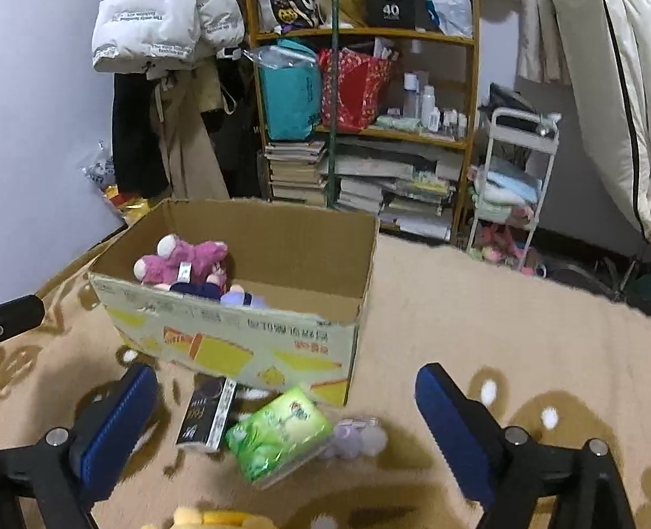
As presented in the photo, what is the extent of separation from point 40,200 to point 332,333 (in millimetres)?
1221

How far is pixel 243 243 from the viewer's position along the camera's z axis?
36.8cm

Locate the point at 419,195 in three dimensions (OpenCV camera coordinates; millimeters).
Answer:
(315, -227, 1066)

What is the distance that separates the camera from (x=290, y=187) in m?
1.154

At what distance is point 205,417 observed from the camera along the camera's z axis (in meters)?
0.229

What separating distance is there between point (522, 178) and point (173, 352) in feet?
3.292

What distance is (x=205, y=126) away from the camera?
1021 millimetres

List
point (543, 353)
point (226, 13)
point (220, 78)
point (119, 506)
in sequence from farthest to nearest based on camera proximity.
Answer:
point (220, 78) → point (226, 13) → point (543, 353) → point (119, 506)

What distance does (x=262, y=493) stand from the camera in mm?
214

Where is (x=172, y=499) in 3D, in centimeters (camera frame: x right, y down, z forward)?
(-11.9, 19.2, 20.0)

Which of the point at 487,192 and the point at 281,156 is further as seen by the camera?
the point at 281,156

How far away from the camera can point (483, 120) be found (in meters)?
0.783

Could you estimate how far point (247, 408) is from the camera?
274 mm

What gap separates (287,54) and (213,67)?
0.288m

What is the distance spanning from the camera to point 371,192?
1108 millimetres

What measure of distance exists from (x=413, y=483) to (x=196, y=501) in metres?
0.175
